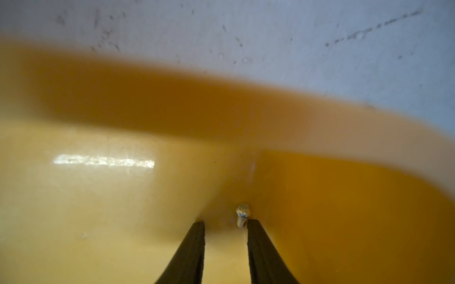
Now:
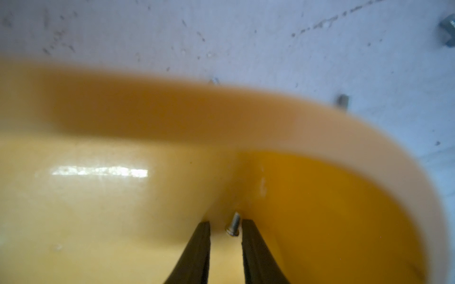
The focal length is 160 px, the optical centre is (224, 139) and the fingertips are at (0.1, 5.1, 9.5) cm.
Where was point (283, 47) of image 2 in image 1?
[315, 56]
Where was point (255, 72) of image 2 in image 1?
[287, 78]
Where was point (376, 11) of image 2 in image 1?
[410, 24]
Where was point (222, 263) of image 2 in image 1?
[236, 263]
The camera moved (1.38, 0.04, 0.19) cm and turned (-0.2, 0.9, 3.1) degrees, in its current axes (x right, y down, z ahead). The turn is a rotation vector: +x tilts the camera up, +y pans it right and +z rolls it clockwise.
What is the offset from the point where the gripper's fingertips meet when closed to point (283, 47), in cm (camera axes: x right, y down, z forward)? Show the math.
Match in image 1: (315, 56)
Lens distortion: small
With the camera's turn undone = (315, 56) rotated by (0.2, -0.9, -3.1) degrees = (307, 51)
Parallax in x = 307 - 283 = 24 px
Pixels from centre = 307 - 224 = 83 px
Depth = (focal length * move right - pixels from centre * move ahead) / parallax = (160 * 1.38 - 83 * 0.19) / 24 = (220.8 - 15.77) / 24 = 205.03 / 24 = 8.5 cm
Right of the camera ~ 3.1 cm
Down from the camera ~ -4.6 cm
Offset = (right, down, depth) - fingertips = (3.1, -4.6, 8.5) - (0.1, 5.1, 9.5) = (3.0, -9.7, -1.0) cm
Between the fingers? no
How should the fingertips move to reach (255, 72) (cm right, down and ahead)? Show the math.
Match in image 1: (287, 78)
Lens distortion: small
With the camera's turn undone = (287, 78) rotated by (0.2, -0.9, -3.1) degrees = (281, 74)
Parallax in x = 281 - 255 = 26 px
Pixels from centre = 281 - 224 = 57 px
Depth = (focal length * move right - pixels from centre * move ahead) / parallax = (160 * 1.38 - 57 * 0.19) / 26 = (220.8 - 10.83) / 26 = 209.97 / 26 = 8.1 cm
Right of the camera ~ 1.6 cm
Down from the camera ~ -3.2 cm
Offset = (right, down, depth) - fingertips = (1.6, -3.2, 8.1) - (0.1, 5.1, 9.5) = (1.5, -8.3, -1.4) cm
Between the fingers? no
